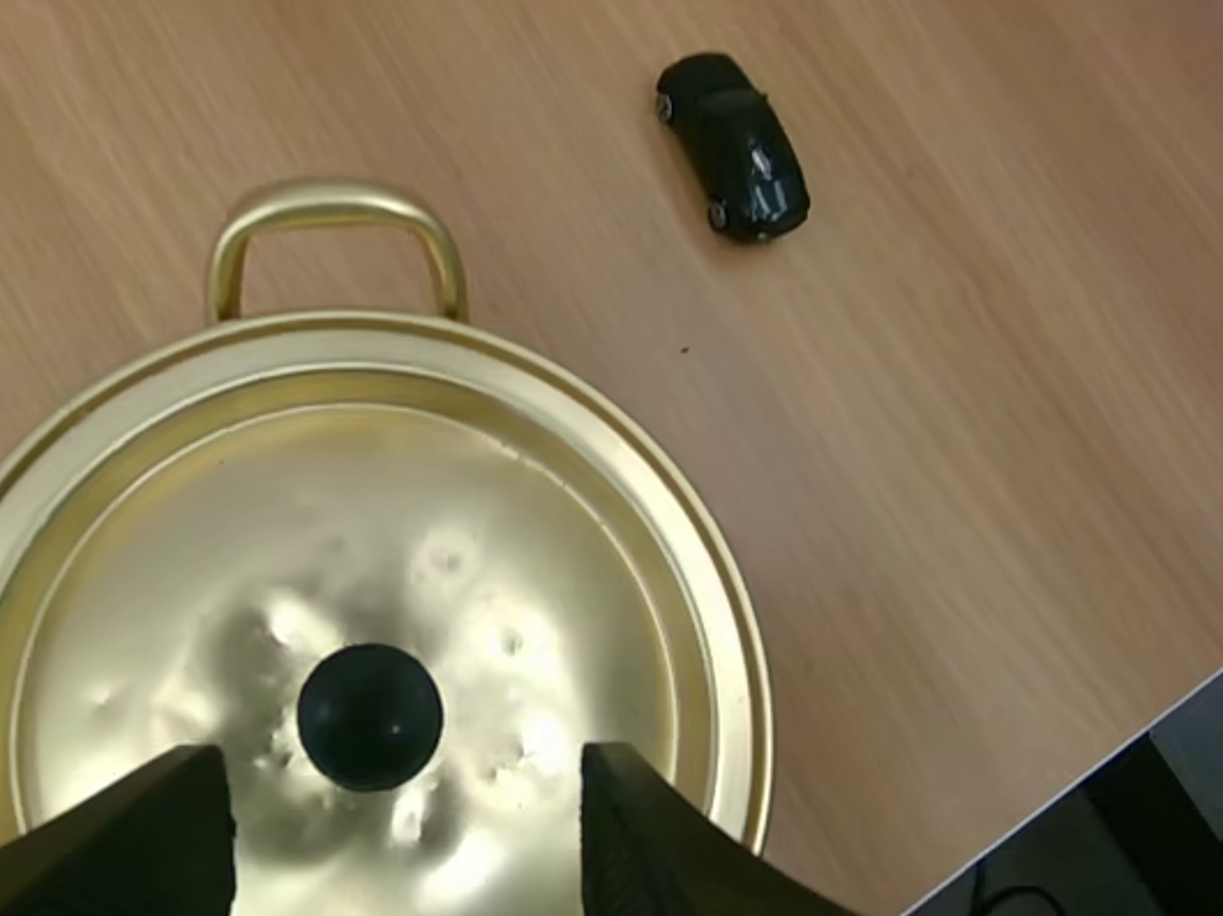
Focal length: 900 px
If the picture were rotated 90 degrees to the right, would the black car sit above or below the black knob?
below
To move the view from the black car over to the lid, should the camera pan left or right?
left
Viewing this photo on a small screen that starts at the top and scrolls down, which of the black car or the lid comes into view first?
the black car
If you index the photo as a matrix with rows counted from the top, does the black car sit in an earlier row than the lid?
yes
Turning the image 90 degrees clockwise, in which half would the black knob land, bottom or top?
top
